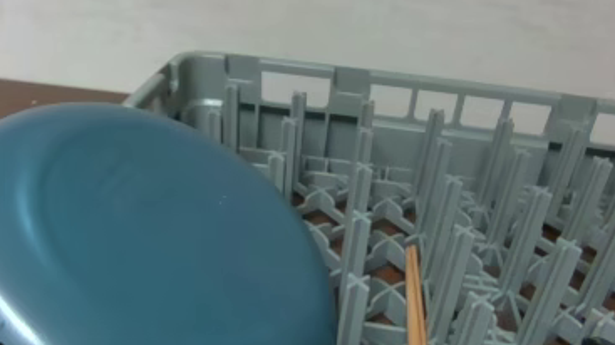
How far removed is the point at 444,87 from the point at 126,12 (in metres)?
0.349

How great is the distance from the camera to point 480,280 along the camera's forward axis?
0.367 metres

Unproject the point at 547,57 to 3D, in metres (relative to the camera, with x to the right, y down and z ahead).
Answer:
(0.247, -0.118, 0.568)

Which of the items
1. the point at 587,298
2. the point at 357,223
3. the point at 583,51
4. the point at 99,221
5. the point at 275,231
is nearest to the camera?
the point at 99,221

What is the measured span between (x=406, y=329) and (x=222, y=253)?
0.484ft

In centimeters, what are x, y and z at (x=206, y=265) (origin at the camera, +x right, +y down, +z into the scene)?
(-4.0, 3.8, 21.7)

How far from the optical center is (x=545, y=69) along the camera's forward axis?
57.3 centimetres

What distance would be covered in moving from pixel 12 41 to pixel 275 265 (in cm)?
52.7

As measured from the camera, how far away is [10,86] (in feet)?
2.030

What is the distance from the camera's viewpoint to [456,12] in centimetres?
55.5

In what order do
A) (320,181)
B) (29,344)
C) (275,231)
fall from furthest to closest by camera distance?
(320,181) > (275,231) > (29,344)

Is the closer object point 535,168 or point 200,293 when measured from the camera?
point 200,293

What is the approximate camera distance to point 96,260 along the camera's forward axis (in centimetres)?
18.7

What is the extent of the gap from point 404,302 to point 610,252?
13.2 centimetres

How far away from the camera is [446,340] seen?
318mm

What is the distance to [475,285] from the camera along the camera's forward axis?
36.1 cm

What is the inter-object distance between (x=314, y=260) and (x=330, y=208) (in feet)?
0.533

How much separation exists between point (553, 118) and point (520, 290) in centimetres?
16.6

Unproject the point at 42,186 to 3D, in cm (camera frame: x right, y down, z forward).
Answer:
(-9.6, 0.5, 19.5)

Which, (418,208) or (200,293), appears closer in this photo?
(200,293)

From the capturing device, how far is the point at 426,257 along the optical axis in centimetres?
35.7

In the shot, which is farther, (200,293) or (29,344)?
(200,293)

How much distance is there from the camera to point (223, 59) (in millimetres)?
474
